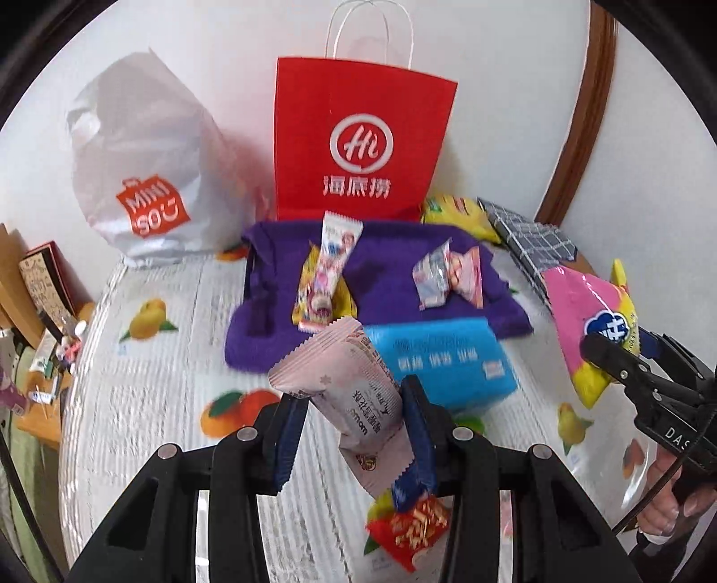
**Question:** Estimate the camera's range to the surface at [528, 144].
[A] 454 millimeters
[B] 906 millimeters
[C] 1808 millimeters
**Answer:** A

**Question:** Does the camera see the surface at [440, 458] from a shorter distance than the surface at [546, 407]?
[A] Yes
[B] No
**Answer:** A

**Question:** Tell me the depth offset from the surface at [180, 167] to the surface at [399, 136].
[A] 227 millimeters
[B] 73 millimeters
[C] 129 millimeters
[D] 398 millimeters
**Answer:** B

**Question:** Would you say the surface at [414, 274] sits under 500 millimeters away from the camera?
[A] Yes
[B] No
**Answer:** A

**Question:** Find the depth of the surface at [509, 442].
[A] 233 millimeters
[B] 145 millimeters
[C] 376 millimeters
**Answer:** A

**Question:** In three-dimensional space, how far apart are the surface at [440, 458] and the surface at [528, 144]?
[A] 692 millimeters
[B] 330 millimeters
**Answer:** A

